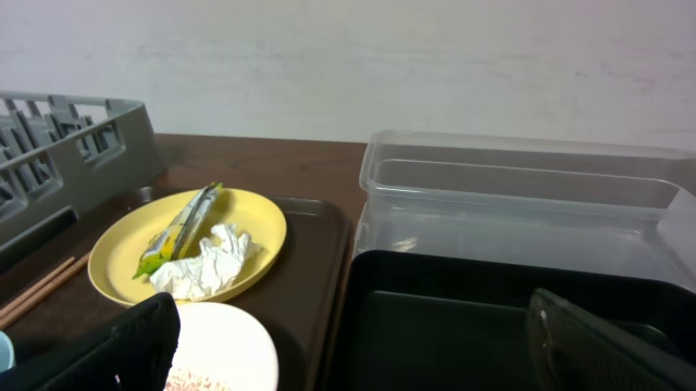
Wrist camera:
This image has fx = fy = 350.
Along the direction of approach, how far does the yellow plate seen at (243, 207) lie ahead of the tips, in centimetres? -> 30.1 cm.
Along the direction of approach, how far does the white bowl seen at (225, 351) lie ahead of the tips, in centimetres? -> 10.4 cm.
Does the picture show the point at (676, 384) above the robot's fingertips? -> No.
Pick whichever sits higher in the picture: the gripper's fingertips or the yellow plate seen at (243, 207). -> The yellow plate seen at (243, 207).
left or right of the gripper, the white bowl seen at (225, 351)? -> Left.
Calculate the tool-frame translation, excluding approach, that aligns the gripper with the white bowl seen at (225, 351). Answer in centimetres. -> 8.3 cm left, 13.0 cm down.
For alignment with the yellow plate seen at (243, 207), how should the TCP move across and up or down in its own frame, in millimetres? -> 123 mm left, 118 mm down.
